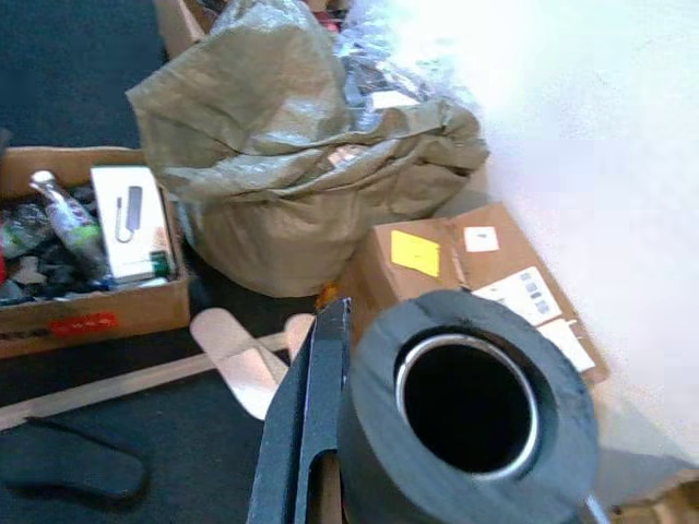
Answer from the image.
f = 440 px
Of the spot at pixel column 653, row 404 and the spot at pixel column 474, row 206, the one nearer the lens is the spot at pixel column 653, row 404.
Of the spot at pixel column 559, row 302 and the spot at pixel column 663, row 262, the one nearer the lens is the spot at pixel column 663, row 262.
The picture puts the spot at pixel column 413, row 284 at a depth of 28.5 in.
Looking through the camera, the spot at pixel column 338, row 227 is about 30.1 in away.
The camera's distance to the spot at pixel column 293, row 55 comes out to 27.6 in.
